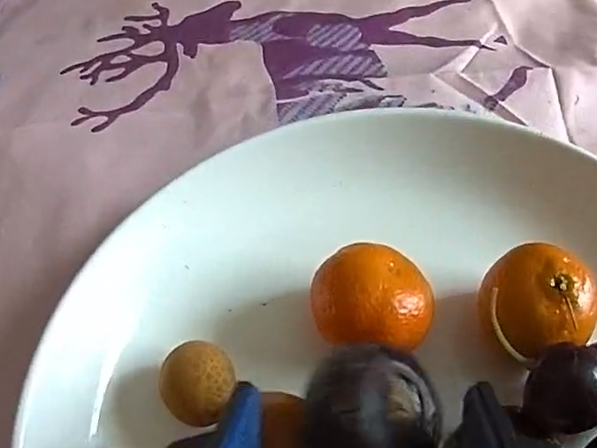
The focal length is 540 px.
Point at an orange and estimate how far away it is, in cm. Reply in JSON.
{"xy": [371, 294], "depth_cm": 15.7}
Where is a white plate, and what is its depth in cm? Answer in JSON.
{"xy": [219, 258], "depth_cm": 18.0}
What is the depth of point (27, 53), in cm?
25.6
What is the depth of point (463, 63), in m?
0.263
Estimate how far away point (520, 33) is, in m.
0.284
